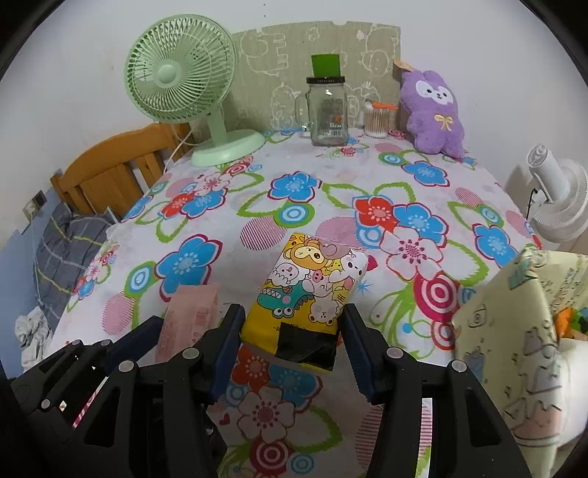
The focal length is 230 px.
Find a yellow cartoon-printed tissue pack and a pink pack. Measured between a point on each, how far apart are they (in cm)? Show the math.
Yellow cartoon-printed tissue pack: at (309, 294), depth ~ 11.5 cm
Pink pack: at (189, 316), depth ~ 13.6 cm
Offset in the image plane ~ 8.0 cm
Depth offset = 13.6 - 11.5 = 2.1 cm
Distance = sqrt(offset in the image plane**2 + depth offset**2) = sqrt(8.0**2 + 2.1**2) = 8.3 cm
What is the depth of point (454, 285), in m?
0.171
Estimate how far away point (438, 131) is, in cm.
32.2
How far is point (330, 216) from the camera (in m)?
0.256
